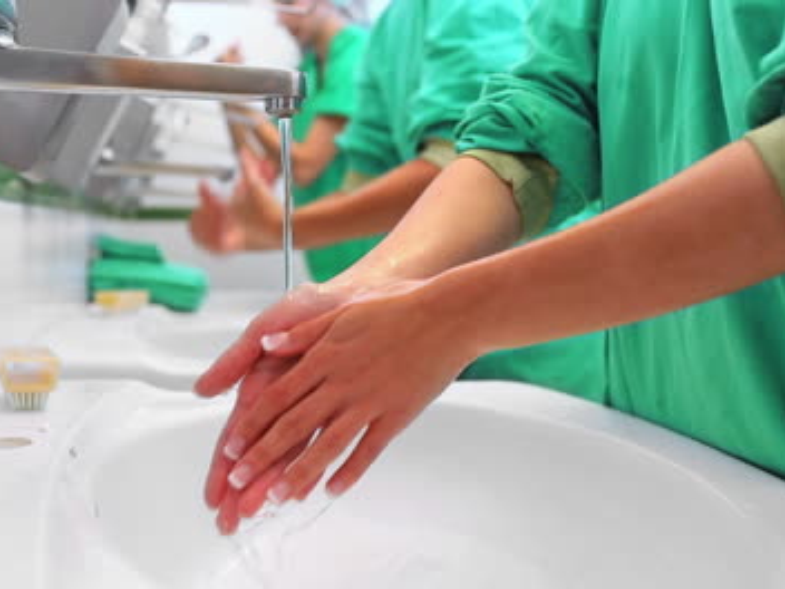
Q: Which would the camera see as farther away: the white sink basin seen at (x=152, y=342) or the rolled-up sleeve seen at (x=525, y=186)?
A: That's the white sink basin.
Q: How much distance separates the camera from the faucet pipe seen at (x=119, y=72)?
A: I'd say 0.704 m.
